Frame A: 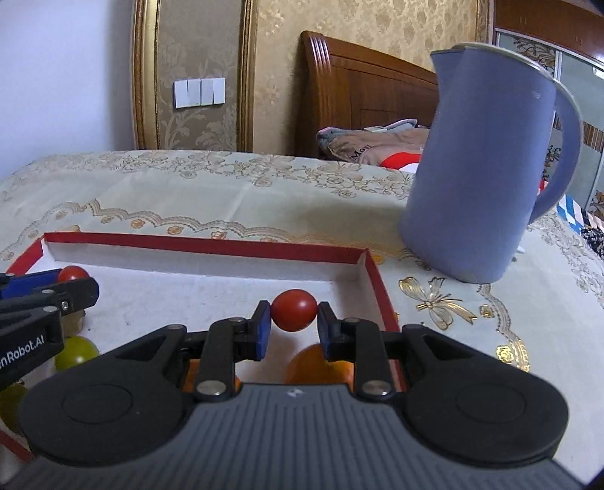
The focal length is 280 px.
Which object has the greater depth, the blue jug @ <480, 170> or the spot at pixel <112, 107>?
the spot at pixel <112, 107>
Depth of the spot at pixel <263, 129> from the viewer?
1046 millimetres
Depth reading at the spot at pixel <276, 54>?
911 millimetres
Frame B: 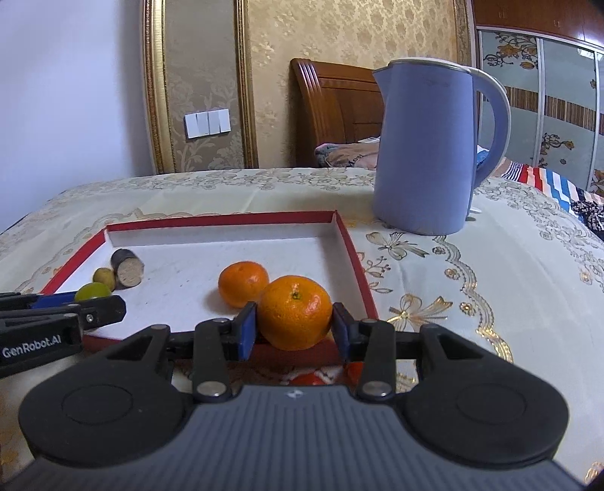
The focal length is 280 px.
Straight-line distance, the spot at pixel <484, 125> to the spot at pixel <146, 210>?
3753 millimetres
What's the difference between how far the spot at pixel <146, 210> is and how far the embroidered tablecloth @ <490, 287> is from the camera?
212 millimetres
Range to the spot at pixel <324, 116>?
1176 millimetres
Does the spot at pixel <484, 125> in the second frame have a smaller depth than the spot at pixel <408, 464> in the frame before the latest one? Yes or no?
no
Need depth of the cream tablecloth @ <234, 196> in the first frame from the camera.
361 millimetres
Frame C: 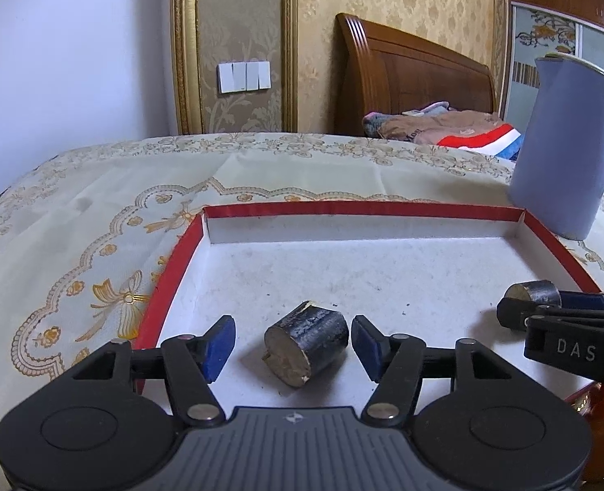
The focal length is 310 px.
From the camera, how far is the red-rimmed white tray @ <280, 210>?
244 millimetres
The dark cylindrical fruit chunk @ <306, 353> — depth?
135 millimetres
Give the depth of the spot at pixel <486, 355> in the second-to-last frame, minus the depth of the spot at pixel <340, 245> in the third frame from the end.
-226 millimetres
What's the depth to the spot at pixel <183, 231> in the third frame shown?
262 millimetres
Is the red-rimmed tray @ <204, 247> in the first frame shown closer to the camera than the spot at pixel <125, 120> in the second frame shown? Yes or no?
yes
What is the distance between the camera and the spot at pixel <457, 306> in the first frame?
218 millimetres
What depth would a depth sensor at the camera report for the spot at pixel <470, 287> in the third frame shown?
215 millimetres
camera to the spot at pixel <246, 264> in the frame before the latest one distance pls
244 millimetres
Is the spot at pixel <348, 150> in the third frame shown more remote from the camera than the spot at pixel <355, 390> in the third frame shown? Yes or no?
yes
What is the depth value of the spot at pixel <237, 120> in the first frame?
926 millimetres
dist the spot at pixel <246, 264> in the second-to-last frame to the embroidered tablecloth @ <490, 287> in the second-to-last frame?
253 millimetres
